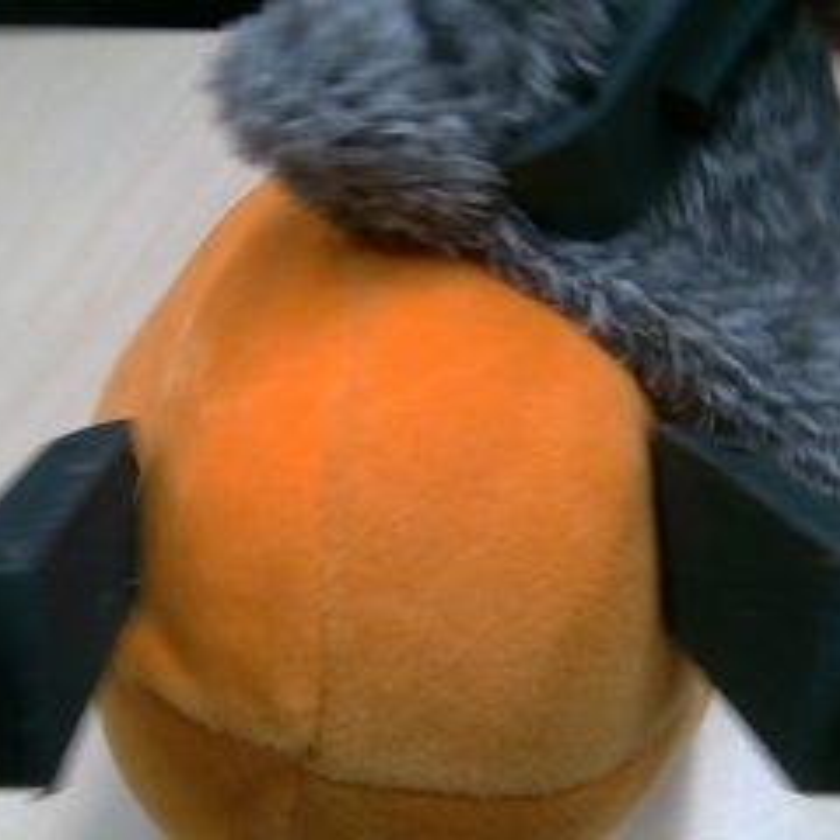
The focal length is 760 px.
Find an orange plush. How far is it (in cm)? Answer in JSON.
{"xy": [400, 673], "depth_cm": 7.2}
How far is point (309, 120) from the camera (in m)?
0.083
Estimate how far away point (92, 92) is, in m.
0.442
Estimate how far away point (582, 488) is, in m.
0.079
